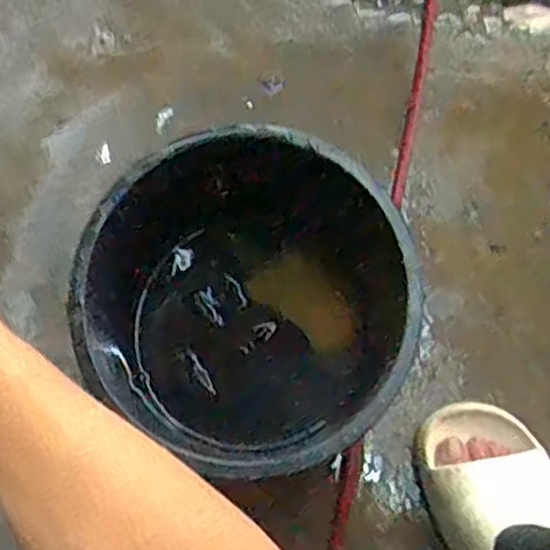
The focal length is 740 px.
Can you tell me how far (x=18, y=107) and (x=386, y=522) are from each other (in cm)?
58.7

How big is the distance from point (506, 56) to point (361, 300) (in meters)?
0.383

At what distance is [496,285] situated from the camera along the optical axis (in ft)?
2.554

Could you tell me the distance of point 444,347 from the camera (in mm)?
730

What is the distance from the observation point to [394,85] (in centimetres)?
84.4

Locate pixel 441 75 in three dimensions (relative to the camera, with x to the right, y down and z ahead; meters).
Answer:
(0.184, -0.221, 0.834)

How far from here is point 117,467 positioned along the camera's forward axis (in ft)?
0.997

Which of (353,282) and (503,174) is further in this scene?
(503,174)

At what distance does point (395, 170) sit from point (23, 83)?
0.429 m

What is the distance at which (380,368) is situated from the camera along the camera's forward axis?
63.2 centimetres

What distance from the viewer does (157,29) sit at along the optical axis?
2.841 feet

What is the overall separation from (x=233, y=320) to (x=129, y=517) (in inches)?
15.30

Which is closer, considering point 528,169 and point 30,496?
point 30,496

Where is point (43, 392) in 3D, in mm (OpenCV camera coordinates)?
(-100, 51, 314)

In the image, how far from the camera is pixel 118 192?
588 mm

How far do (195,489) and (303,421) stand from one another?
36.9 centimetres

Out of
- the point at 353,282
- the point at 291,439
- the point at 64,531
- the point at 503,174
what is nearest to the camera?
the point at 64,531

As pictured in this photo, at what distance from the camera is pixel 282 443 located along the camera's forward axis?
0.686 metres

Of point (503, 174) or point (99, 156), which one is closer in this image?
point (503, 174)

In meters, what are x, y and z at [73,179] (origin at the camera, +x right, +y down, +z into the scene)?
(-0.230, -0.109, 0.841)

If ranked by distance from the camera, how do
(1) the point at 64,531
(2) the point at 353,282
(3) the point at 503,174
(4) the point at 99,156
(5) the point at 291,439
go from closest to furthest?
(1) the point at 64,531 < (2) the point at 353,282 < (5) the point at 291,439 < (3) the point at 503,174 < (4) the point at 99,156

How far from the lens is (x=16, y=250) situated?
777 millimetres

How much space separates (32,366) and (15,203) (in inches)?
20.27
